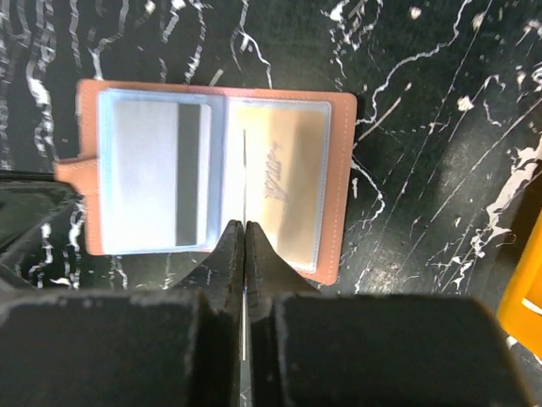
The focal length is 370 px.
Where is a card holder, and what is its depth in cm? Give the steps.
Pixel: (263, 159)
Edges: (78, 158), (347, 189)
Apparent span = sqrt((347 - 78)**2 + (189 - 158)**2) = 271 px
Physical span ~ 14.8 cm
Depth = focal length * physical span / apparent span = 370 * 14.8 / 271 = 20.2 cm
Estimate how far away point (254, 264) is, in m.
0.099
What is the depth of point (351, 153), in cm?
19.1
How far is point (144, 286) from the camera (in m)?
0.276
